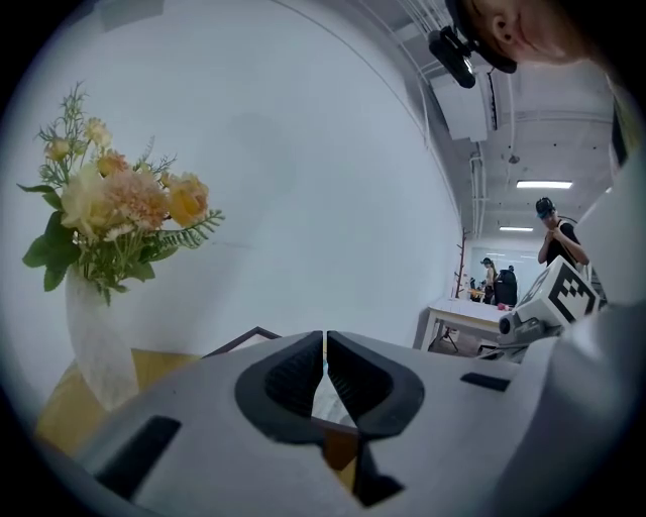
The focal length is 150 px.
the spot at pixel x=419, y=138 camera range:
0.836 metres.
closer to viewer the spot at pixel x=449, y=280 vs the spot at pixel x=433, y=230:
The spot at pixel x=433, y=230.
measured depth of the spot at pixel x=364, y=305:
0.518 metres.
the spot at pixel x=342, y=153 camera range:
0.405 metres.
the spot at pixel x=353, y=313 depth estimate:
0.484 metres.
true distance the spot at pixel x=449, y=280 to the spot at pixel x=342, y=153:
2.086 metres.
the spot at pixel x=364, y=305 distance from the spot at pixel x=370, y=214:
0.319 metres.
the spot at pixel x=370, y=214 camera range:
0.500 metres.
